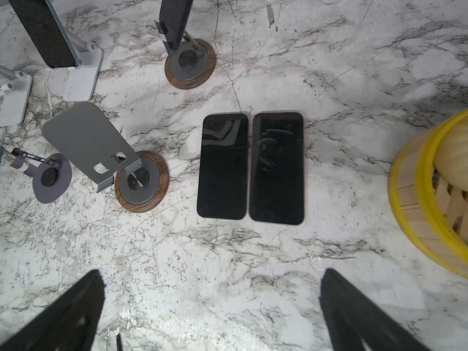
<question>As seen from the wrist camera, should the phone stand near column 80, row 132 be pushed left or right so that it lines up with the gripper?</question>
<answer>right</answer>
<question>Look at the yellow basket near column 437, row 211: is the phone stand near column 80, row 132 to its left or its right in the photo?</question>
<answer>left</answer>
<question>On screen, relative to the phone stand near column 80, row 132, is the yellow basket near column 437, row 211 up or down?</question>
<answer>down</answer>
